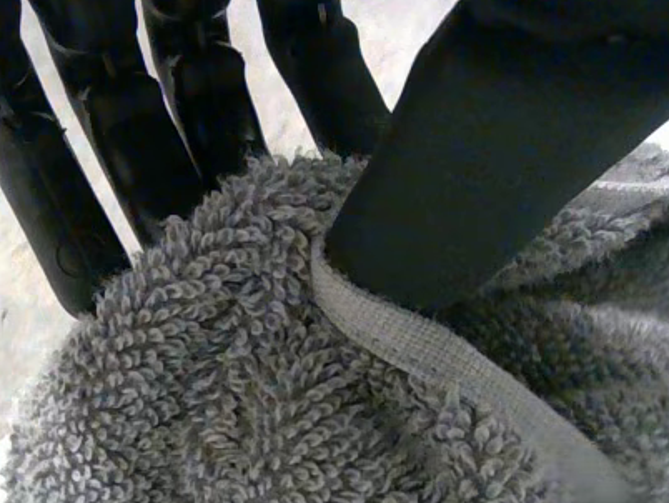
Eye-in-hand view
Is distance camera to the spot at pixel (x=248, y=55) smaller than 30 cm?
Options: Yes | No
No
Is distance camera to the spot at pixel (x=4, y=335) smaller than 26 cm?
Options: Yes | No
No
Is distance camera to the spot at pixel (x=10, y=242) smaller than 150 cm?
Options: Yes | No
Yes
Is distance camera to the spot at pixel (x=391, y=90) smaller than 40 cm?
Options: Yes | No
No
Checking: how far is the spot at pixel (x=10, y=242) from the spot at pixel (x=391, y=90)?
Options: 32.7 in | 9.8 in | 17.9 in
17.9 in
